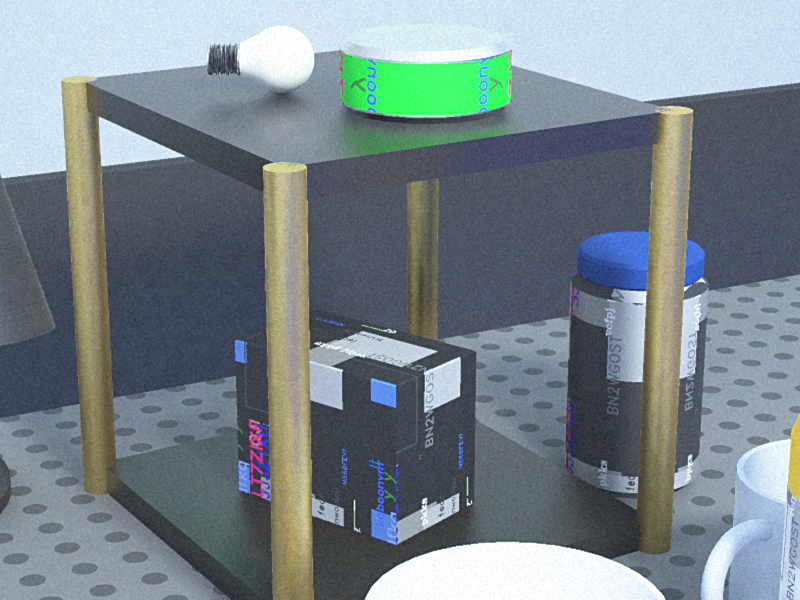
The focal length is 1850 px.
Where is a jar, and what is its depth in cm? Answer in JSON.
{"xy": [619, 362], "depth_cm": 101.9}
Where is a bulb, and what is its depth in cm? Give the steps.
Pixel: (266, 59)
Edge pixels: (206, 59), (313, 59)
Size in pixels = 313 - 206 = 107 px
Physical size ≈ 5.5 cm
Distance from the camera = focal length * physical size / size in pixels = 1850 * 5.5 / 107 = 95.1 cm
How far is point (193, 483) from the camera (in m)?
1.029
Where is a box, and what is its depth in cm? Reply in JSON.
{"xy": [370, 425], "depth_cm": 94.4}
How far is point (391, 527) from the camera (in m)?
0.952
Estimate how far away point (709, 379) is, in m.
1.231
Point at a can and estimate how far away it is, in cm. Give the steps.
Pixel: (425, 73)
Edge pixels: (340, 74), (510, 74)
Size in pixels = 510 - 340 = 170 px
Physical size ≈ 8.3 cm
Distance from the camera = focal length * physical size / size in pixels = 1850 * 8.3 / 170 = 90.3 cm
